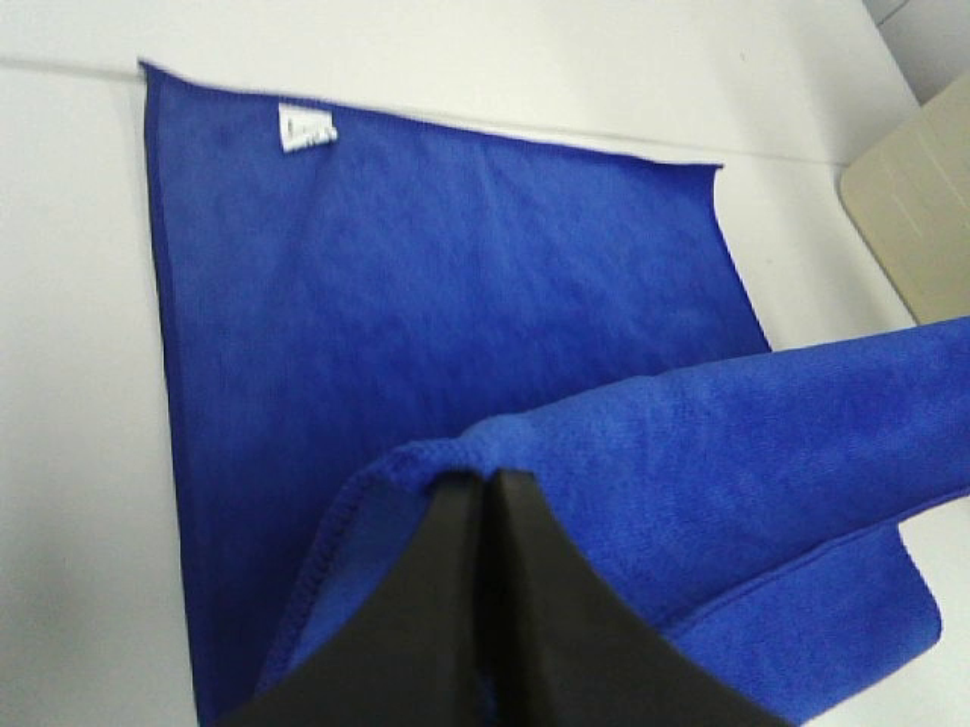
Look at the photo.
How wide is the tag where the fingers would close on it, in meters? 0.026
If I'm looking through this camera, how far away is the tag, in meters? 0.343
